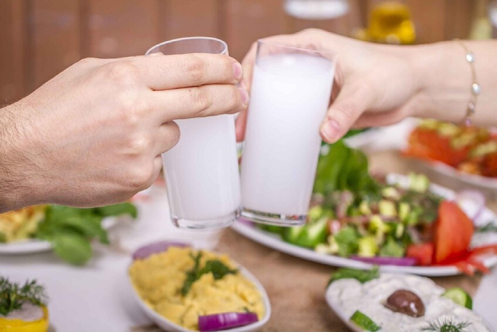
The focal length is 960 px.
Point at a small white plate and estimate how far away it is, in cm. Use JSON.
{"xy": [351, 292], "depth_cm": 72.9}
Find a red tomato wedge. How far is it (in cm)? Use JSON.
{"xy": [452, 232], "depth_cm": 83.7}
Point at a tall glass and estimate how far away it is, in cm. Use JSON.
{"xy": [202, 157], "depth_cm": 65.8}
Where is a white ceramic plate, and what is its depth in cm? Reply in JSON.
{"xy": [178, 328], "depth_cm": 69.3}
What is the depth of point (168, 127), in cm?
61.8
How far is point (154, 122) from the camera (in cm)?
60.3
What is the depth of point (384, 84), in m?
0.81
